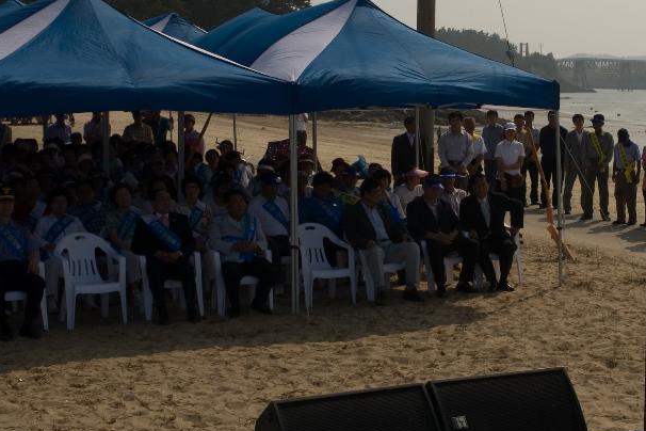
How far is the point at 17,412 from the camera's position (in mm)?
7425

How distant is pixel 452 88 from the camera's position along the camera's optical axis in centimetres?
1089

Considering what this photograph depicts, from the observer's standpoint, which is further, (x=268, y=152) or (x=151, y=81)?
(x=268, y=152)

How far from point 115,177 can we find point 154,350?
5.99 meters

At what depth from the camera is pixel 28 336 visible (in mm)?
9659

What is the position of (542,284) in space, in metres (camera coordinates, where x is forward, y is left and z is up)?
(12.19, -2.31, -0.73)

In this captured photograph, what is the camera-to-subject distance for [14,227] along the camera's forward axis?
9655 millimetres

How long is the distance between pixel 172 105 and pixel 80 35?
3.69 ft

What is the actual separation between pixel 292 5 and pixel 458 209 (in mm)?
64377

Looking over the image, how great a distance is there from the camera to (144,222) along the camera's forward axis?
1029 centimetres

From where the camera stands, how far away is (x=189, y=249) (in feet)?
34.3

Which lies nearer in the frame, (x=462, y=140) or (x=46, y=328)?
(x=46, y=328)

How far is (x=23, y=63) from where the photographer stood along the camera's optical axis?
387 inches

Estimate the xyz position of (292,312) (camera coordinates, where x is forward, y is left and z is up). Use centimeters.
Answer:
(1068, 27, -87)

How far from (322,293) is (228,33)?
218 inches

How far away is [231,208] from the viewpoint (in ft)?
34.9

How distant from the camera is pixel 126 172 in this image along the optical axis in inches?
576

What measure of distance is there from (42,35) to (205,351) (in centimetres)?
325

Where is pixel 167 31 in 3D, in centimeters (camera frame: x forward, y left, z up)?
(1918, 252, 300)

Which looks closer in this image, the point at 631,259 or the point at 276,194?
the point at 276,194

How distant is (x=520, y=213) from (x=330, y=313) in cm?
335

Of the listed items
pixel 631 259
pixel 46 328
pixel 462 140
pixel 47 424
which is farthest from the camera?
pixel 462 140

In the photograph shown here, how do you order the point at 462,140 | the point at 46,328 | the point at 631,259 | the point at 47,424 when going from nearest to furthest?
the point at 47,424 < the point at 46,328 < the point at 631,259 < the point at 462,140
